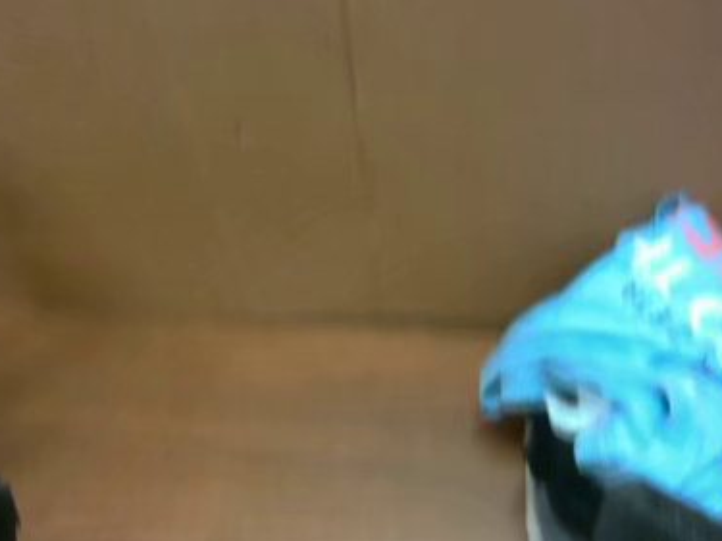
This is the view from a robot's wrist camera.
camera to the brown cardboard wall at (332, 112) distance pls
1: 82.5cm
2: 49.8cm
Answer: 2: 49.8cm
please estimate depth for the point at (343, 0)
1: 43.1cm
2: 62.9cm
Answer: 1: 43.1cm
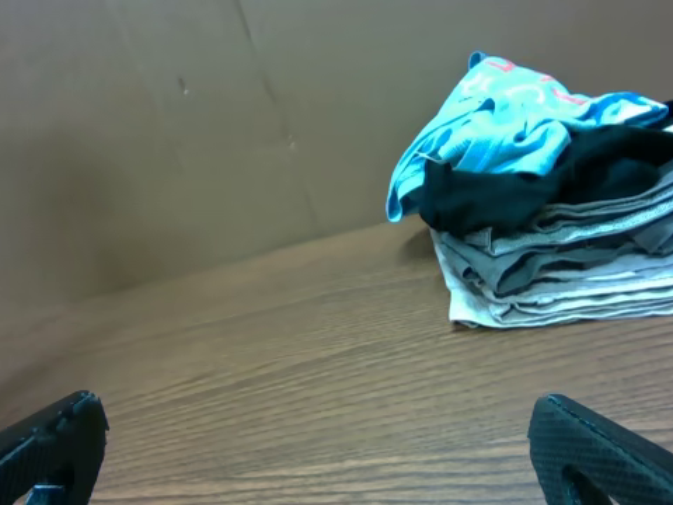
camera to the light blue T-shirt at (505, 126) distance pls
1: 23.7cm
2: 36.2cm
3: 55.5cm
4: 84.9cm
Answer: 2: 36.2cm
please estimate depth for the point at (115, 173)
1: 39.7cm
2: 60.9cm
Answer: 2: 60.9cm
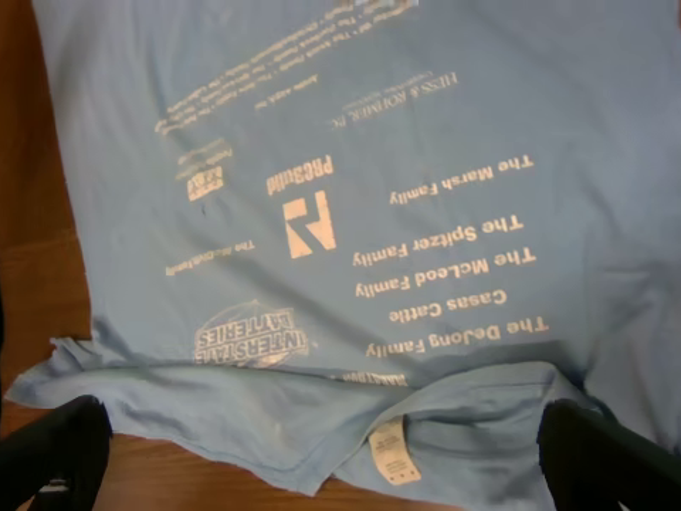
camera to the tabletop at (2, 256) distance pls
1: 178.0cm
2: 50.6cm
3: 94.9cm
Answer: 2: 50.6cm
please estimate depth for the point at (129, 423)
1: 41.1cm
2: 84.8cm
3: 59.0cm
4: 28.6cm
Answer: 1: 41.1cm
